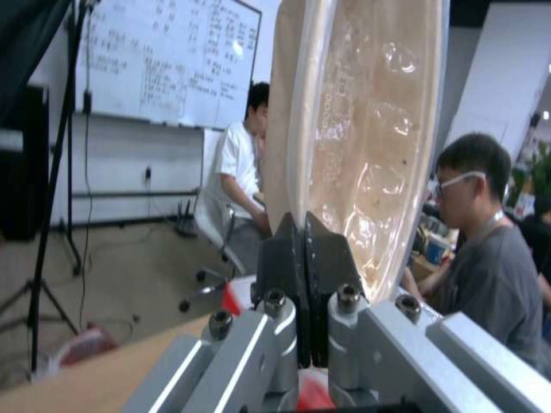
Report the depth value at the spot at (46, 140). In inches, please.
78.5 in
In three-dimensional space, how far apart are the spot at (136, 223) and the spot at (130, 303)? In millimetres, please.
945 mm
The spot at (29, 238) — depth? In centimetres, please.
205.5 cm
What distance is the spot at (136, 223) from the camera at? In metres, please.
2.613 m
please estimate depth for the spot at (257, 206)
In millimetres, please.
1808 mm
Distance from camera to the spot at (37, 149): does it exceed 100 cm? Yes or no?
yes
